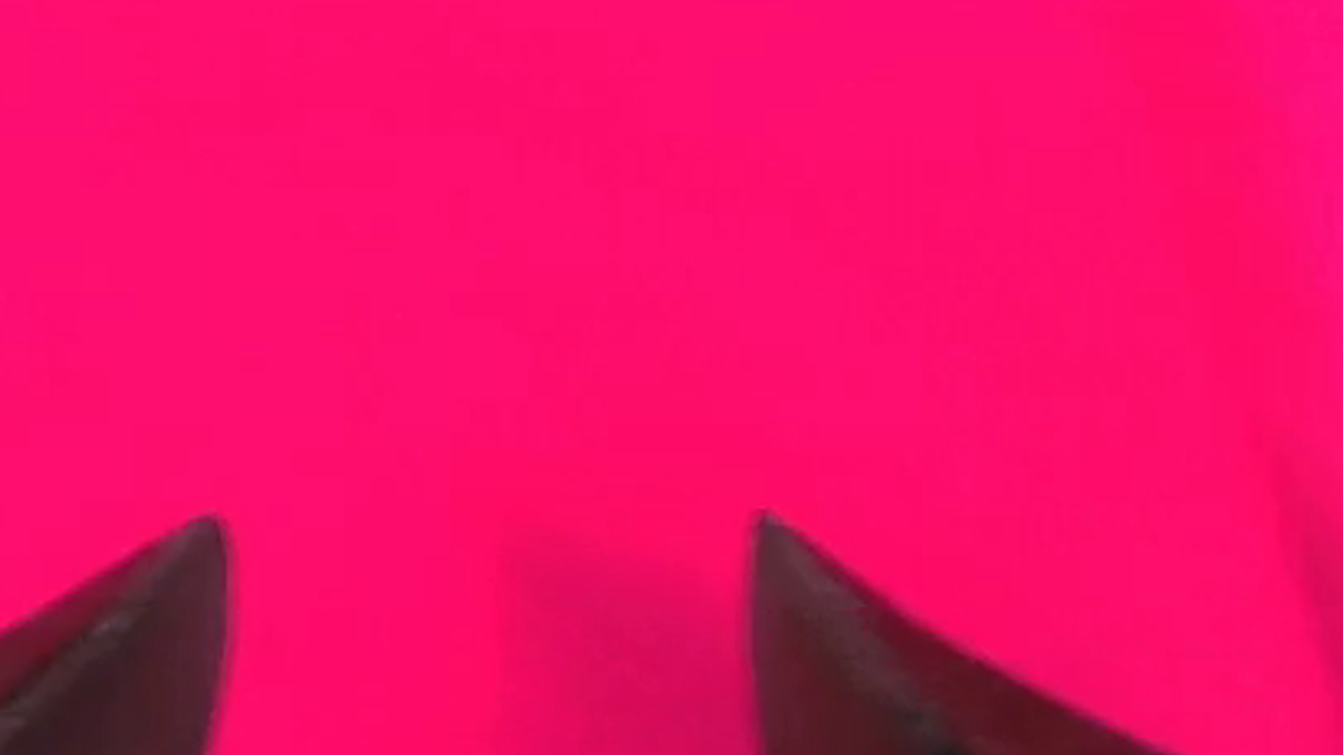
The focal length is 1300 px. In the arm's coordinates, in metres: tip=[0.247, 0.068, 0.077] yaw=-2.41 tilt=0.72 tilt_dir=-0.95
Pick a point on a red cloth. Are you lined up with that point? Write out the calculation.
Red cloth: at (484, 103)
Where the gripper would land if lowered vertically: (460, 433)
Gap right in the image ≈ 0.004 m
Gap up in the image ≈ 0.054 m
Image right, in the arm's axes = (cos(yaw), sin(yaw)) = (cos(-2.41), sin(-2.41)) = (-0.744, -0.668)
Image up, in the arm's axes = (-sin(yaw), cos(yaw)) = (0.668, -0.744)
Move = gap right × image right + gap up × image up = 0.004 × (-0.744, -0.668) + 0.054 × (0.668, -0.744) = (0.033, -0.043) m
Goal = tip + move = (0.247, 0.068) + (0.033, -0.043) = (0.280, 0.025) m
Distance to move = √(0.033² + (-0.043)²) = 0.054 m
Lined up (within 0.02 m)? 0.054 ≥ 0.02, so no
